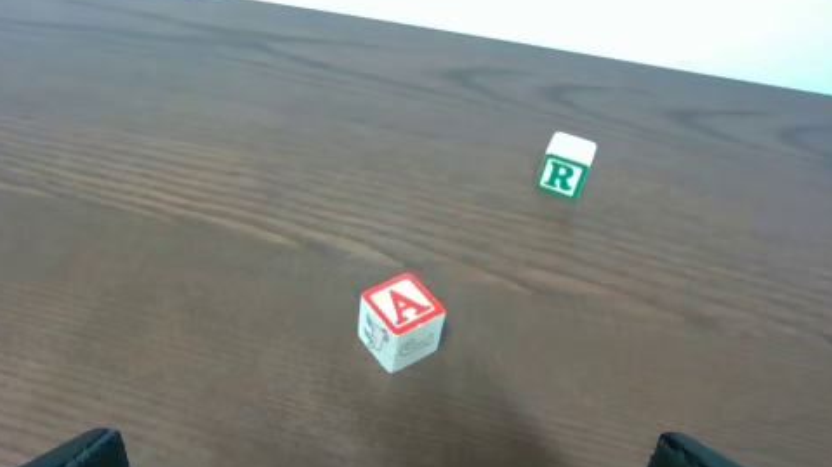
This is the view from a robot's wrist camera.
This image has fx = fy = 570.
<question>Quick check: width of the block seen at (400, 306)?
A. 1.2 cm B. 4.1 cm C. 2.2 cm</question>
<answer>B</answer>
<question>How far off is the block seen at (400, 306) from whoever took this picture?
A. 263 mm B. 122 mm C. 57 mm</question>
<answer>A</answer>
